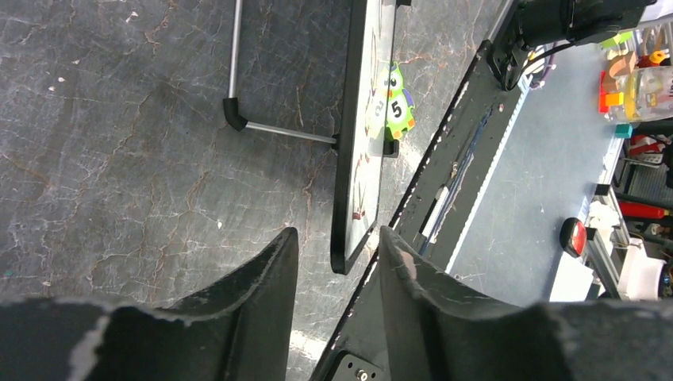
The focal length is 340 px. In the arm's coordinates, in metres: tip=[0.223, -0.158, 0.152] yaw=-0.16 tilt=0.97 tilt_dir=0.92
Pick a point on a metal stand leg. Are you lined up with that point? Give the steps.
Metal stand leg: at (236, 121)
Where the gripper would land if lowered vertically: (337, 234)
Offset right in the picture ≈ 0.004 m
Offset up in the picture ≈ 0.065 m
Picture right, in the arm's axes = (cos(yaw), sin(yaw)) = (cos(-0.16), sin(-0.16)) = (0.987, -0.159)
Picture up, in the arm's axes = (-sin(yaw), cos(yaw)) = (0.159, 0.987)
Move = offset right · picture right + offset up · picture up = 0.004 · (0.987, -0.159) + 0.065 · (0.159, 0.987) = (0.014, 0.064) m
Goal = tip + move = (0.223, -0.158) + (0.014, 0.064) = (0.237, -0.094) m
Length of the move = √(0.014² + 0.064²) = 0.066 m
Lined up (within 0.02 m)? 0.066 ≥ 0.02, so no
